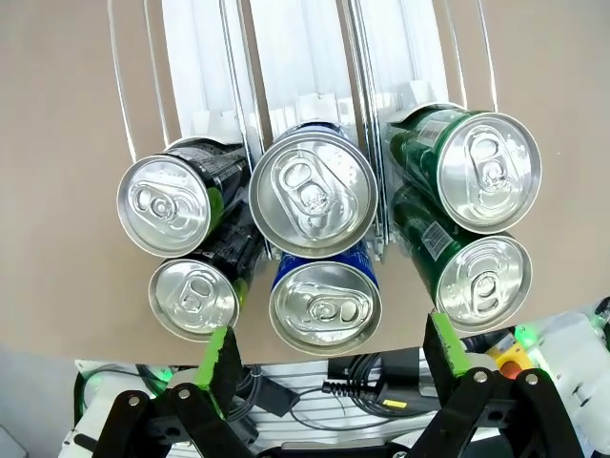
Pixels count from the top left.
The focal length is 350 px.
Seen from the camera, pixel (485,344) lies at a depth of 0.489 meters.
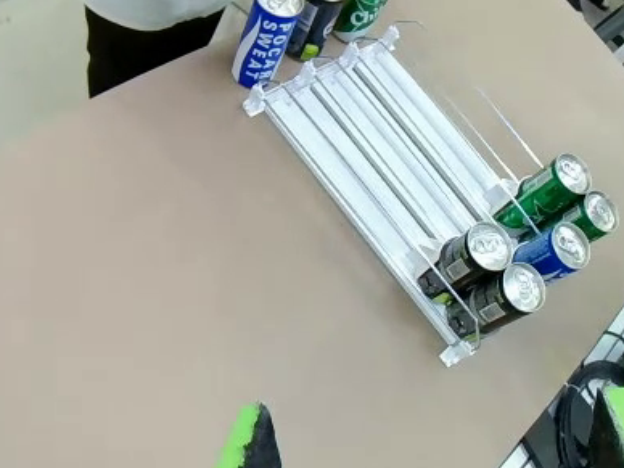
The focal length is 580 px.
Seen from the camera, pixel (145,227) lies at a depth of 0.578 meters.
